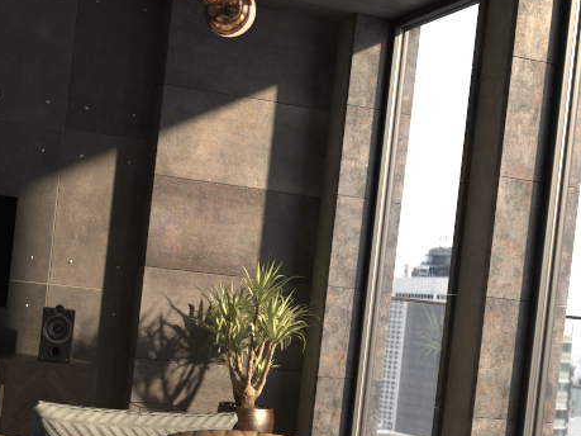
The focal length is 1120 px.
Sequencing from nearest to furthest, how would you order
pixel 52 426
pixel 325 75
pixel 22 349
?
pixel 52 426 < pixel 22 349 < pixel 325 75

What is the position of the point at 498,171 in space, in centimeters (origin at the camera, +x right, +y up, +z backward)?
(103, 22, -569)

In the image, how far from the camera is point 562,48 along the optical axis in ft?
19.0

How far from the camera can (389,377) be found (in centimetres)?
707

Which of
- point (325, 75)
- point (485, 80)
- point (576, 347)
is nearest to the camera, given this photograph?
point (576, 347)

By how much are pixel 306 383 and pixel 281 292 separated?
33.3 inches

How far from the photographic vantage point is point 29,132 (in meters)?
7.20

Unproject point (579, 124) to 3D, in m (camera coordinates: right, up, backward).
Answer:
(1.40, 0.45, -5.64)

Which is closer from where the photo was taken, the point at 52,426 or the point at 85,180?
the point at 52,426

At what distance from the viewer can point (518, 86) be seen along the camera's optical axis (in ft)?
18.8

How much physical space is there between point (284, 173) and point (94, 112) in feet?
4.39

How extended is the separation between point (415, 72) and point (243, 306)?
6.05ft

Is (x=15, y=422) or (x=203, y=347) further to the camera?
(x=203, y=347)

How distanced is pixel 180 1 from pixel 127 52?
18.9 inches

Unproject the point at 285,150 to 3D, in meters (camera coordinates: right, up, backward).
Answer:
(-0.04, 0.45, -7.67)

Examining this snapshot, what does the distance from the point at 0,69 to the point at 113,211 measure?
3.80 feet

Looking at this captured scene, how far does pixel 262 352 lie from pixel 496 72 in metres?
2.66

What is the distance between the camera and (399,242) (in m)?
7.19

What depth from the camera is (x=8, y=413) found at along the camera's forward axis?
658cm

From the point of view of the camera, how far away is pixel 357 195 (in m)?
7.49

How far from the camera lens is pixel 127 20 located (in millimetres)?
7471

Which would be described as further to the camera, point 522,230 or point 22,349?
point 22,349

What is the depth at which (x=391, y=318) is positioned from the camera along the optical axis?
715 cm
